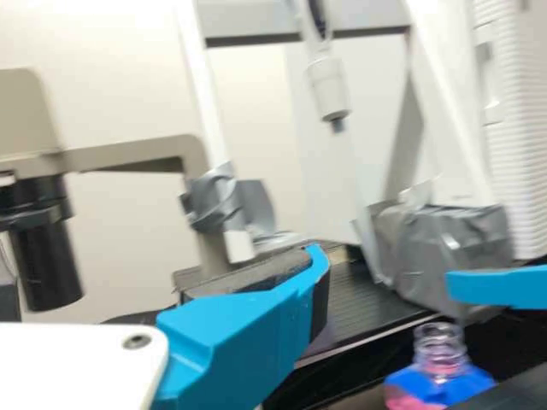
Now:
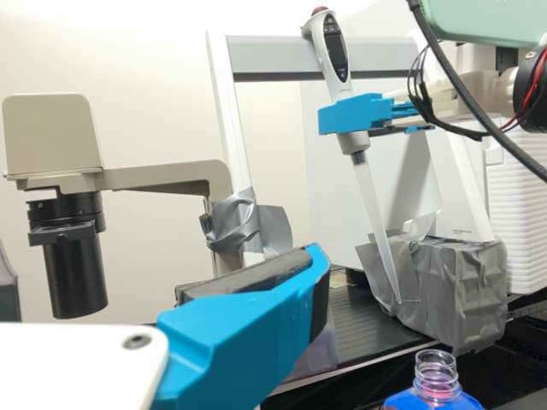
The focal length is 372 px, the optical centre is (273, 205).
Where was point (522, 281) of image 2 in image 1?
[528, 246]
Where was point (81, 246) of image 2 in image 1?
[47, 233]
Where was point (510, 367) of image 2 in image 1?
[518, 335]
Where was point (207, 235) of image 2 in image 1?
[188, 215]
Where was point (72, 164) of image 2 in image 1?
[27, 145]
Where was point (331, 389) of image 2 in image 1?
[334, 367]
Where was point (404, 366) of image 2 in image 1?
[407, 340]
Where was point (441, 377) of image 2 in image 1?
[444, 352]
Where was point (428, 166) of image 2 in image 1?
[425, 129]
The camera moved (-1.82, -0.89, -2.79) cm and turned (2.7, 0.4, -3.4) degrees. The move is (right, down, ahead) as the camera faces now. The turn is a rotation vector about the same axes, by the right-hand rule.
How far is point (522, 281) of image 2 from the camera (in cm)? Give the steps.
Match in image 1: (528, 246)
Lens distortion: small
Corrected for the turn = (528, 246) rotated by (-2.7, -0.4, 3.4) degrees = (523, 279)
Parallax in y = 279 - 281 = -2 px, too small to triangulate
Estimated depth: about 45.5 cm
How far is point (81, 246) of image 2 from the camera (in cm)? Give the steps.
Match in image 1: (47, 233)
Lens distortion: small
Corrected for the turn = (47, 233) rotated by (-2.7, -0.4, 3.4) degrees = (41, 237)
Parallax in x = 41 - 81 = -40 px
Pixels from centre = 41 - 273 = -232 px
Depth = (focal length * move right - pixels from centre * move ahead) / parallax = (372 * (-1.82) - (-232) * (-2.79)) / (-40) = (-677.04 - 647.28) / (-40) = -1324.32 / (-40) = 33.1 cm
